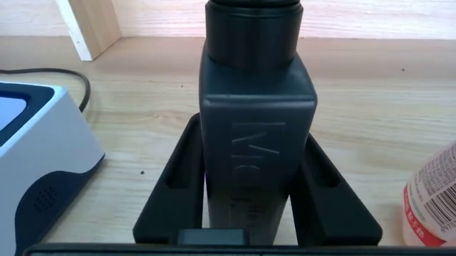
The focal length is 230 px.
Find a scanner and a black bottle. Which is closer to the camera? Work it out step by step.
Scanner: at (35, 156), depth ~ 12.9 cm
Black bottle: at (255, 121), depth ~ 6.9 cm
Compare the depths: 6.9 < 12.9
Answer: black bottle
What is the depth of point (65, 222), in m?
0.149
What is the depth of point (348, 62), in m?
0.303
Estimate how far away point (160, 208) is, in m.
0.071
